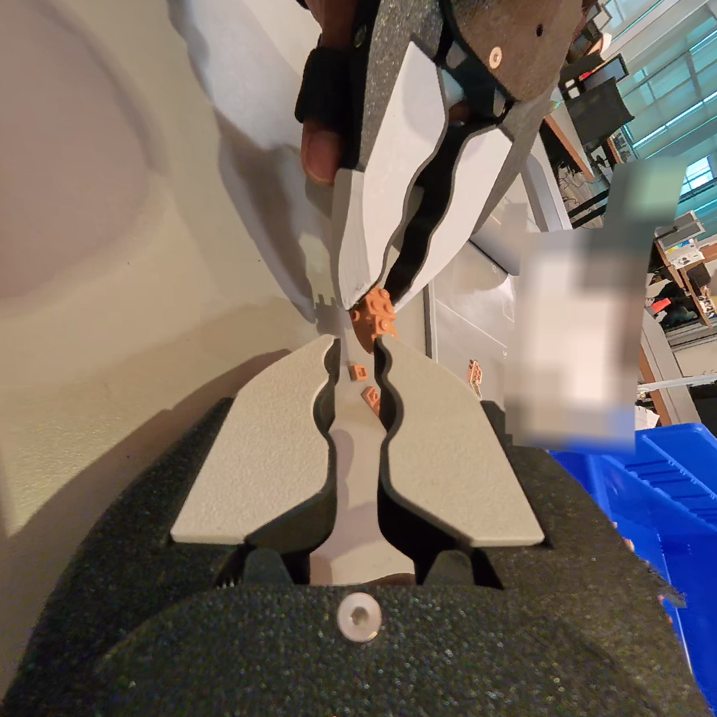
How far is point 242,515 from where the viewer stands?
66 millimetres

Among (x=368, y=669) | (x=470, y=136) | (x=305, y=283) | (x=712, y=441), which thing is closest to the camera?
(x=368, y=669)

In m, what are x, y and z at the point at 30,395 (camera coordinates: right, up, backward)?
(-0.091, -0.011, -0.101)

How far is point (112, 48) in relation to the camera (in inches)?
6.24

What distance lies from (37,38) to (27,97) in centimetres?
3.0

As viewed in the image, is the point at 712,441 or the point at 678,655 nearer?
the point at 678,655

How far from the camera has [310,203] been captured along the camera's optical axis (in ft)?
0.686

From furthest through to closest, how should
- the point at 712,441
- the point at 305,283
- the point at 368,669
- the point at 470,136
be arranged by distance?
1. the point at 712,441
2. the point at 305,283
3. the point at 470,136
4. the point at 368,669

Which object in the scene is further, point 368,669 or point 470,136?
point 470,136

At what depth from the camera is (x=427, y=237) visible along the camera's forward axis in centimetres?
15.8

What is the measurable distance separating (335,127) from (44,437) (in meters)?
0.137

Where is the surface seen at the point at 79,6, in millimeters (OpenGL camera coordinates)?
(-116, 146, -154)

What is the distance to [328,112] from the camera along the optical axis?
13.5 cm

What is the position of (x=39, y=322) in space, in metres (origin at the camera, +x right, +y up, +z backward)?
(-0.095, 0.011, -0.108)

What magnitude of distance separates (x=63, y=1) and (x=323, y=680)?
24.1 cm

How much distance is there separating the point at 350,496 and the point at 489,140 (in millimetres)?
161

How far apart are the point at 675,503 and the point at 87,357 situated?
41.0 cm

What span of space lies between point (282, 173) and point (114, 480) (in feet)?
0.558

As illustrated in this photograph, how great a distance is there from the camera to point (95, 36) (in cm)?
15.4

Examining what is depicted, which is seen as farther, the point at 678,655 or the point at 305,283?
the point at 305,283

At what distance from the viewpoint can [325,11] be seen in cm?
13.7

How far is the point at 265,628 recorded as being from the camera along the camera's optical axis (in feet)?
0.155

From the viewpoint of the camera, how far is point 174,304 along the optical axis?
13.7cm
